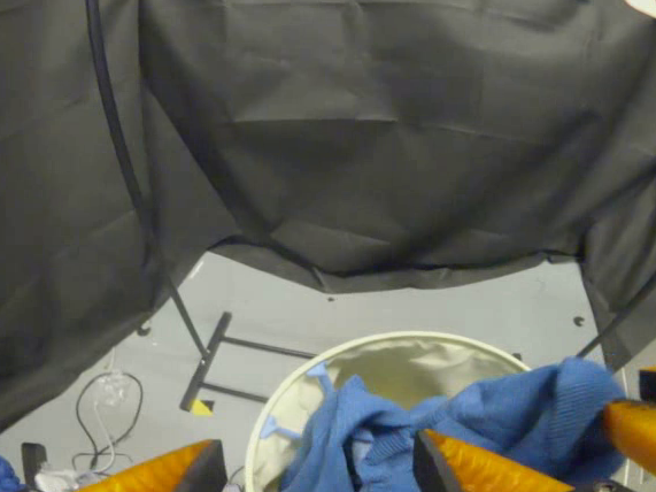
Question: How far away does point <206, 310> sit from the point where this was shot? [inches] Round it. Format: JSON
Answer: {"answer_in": 44}

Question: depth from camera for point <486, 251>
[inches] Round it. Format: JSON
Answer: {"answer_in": 48}

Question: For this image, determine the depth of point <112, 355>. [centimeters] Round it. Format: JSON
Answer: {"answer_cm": 97}

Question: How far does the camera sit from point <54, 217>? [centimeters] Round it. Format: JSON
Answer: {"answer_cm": 78}

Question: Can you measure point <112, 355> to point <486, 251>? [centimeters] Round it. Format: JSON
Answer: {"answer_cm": 132}

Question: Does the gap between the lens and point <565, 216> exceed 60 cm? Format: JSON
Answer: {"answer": true}

